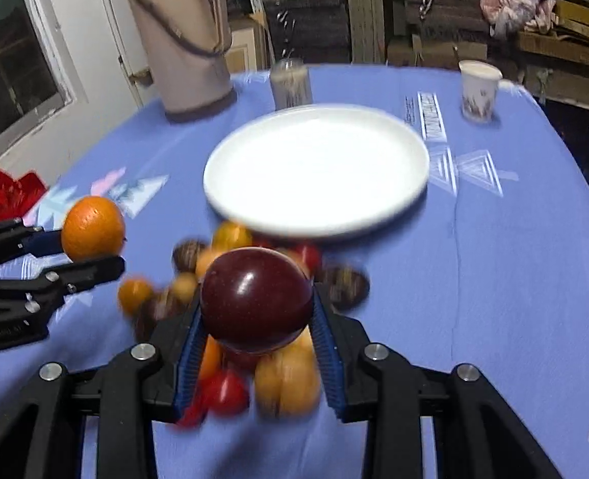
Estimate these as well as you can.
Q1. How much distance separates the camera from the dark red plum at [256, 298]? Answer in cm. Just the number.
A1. 9.5

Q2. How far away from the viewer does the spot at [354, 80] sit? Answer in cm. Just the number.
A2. 57.8

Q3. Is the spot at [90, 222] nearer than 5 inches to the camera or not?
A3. nope

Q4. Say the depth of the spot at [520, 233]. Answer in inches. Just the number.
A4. 10.2

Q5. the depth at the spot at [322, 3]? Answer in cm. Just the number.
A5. 111.1

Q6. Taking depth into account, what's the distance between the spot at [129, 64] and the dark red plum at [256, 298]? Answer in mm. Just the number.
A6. 1760

